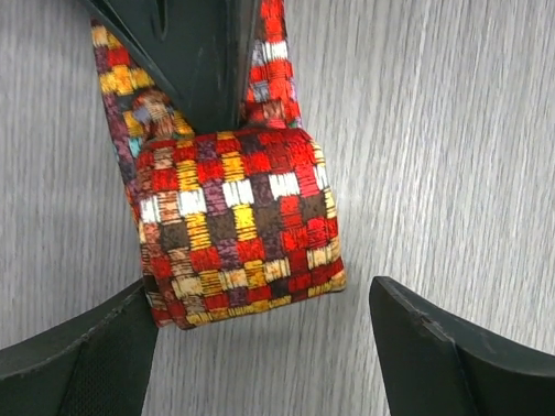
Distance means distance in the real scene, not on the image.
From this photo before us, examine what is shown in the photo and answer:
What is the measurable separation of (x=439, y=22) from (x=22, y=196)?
16.3 cm

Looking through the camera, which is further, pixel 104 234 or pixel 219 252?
pixel 104 234

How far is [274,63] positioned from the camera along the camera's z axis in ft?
0.470

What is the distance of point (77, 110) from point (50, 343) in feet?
0.302

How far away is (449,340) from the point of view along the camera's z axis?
8.8 cm

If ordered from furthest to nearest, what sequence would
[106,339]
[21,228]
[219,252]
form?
[21,228]
[219,252]
[106,339]

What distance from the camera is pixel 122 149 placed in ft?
0.476

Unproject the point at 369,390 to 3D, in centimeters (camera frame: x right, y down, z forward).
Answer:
(3.7, 7.2, 16.7)

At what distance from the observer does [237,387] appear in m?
0.161

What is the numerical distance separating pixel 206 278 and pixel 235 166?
3.2cm

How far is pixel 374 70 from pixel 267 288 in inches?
3.63

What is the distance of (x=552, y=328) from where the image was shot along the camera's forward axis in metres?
0.175

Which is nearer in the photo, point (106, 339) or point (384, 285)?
point (106, 339)

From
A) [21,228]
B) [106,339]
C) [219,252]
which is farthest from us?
[21,228]

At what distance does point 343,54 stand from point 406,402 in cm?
11.8

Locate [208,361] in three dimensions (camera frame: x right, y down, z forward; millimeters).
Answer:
(-26, 58, 160)

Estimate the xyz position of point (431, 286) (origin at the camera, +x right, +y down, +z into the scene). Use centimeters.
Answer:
(6.1, 3.1, 16.8)

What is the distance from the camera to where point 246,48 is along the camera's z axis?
0.121m

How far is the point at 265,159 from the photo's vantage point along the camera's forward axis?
0.395 ft

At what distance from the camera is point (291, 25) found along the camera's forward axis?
0.157 m

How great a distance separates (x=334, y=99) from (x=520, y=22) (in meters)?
0.079

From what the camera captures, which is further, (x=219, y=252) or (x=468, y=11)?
(x=468, y=11)

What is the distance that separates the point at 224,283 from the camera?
118mm
